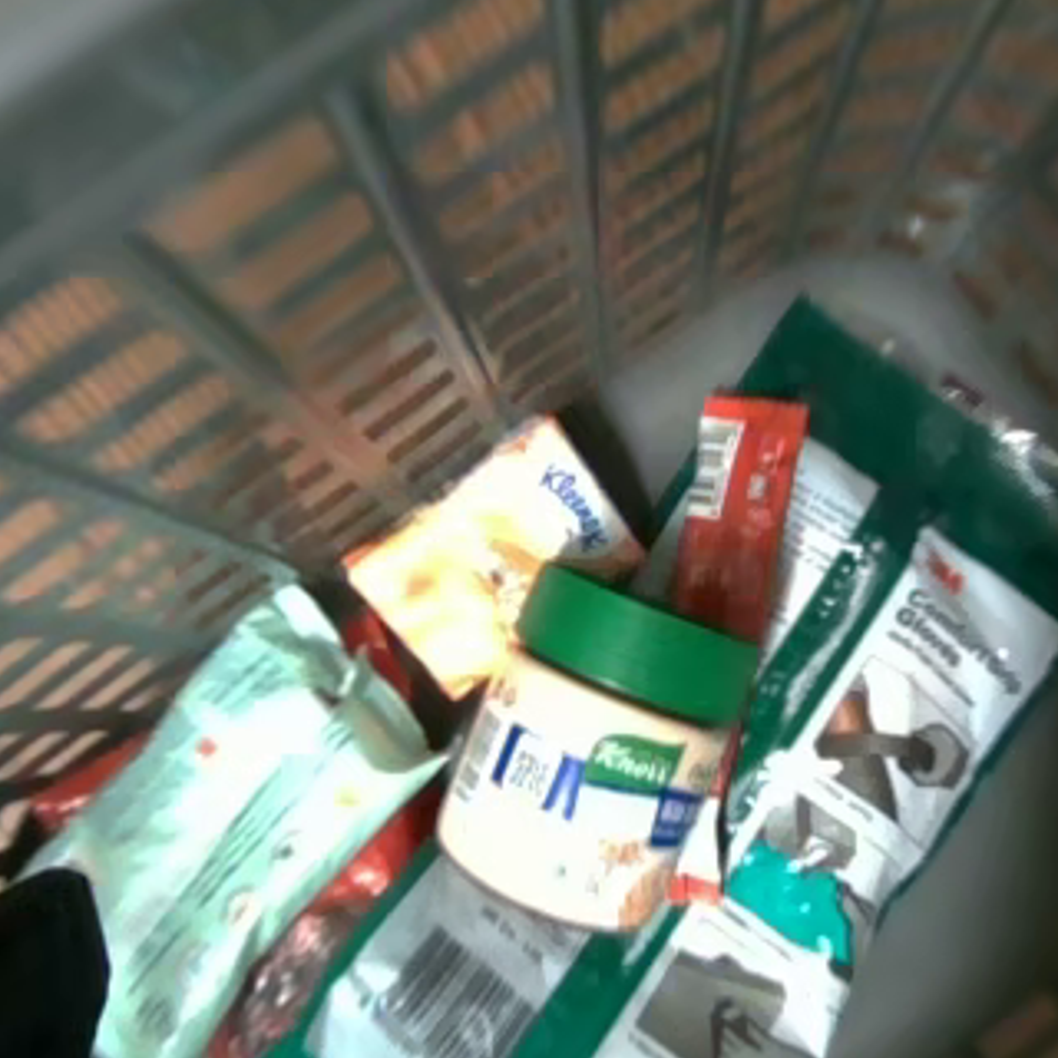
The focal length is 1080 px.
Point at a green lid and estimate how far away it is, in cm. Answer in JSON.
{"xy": [639, 646], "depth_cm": 26.4}
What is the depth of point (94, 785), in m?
0.31
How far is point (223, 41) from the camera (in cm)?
12.9
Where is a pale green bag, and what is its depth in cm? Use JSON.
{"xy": [223, 824], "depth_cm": 29.0}
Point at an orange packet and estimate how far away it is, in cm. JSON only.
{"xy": [484, 557], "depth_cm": 31.6}
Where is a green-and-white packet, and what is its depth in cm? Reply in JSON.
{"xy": [897, 689], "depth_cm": 32.6}
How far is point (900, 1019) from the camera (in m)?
0.33
